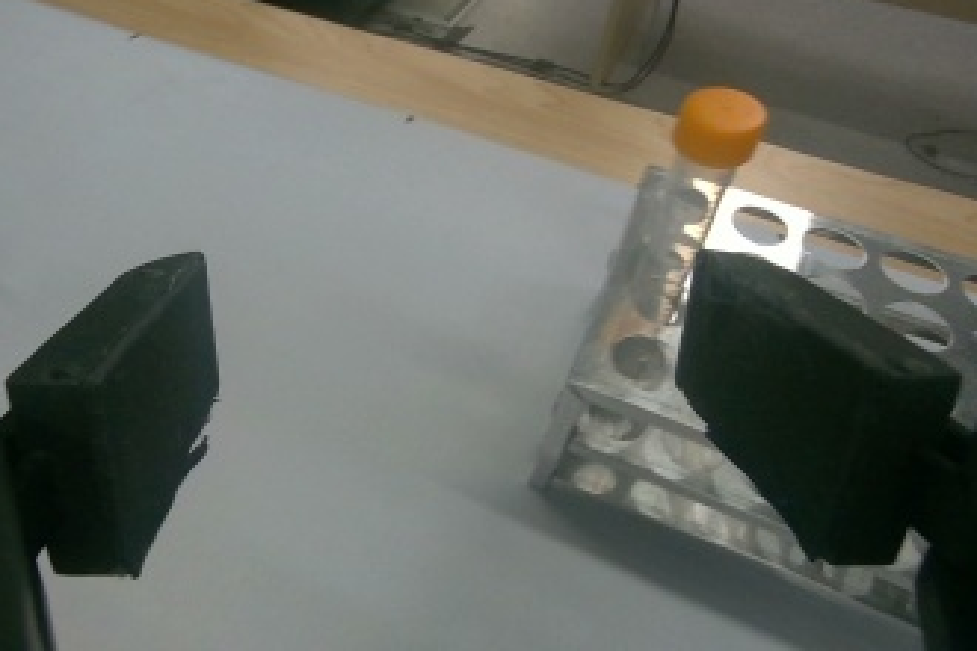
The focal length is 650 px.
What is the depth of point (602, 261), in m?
0.298
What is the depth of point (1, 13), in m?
0.430
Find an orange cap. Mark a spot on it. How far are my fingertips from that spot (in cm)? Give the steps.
Where the fingertips would meet: pixel (452, 345), depth ≈ 11.2 cm
Orange cap: pixel (723, 116), depth ≈ 16.1 cm
Ahead = object depth - fingertip depth = 16.1 - 11.2 = 4.9 cm
Right of the fingertips ≈ 7.2 cm
Down from the fingertips ≈ -5.4 cm
Total distance = √(ahead² + right² + down²) = √(4.9² + 7.2² + (-5.4)²) = 10.2 cm
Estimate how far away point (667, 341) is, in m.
0.184
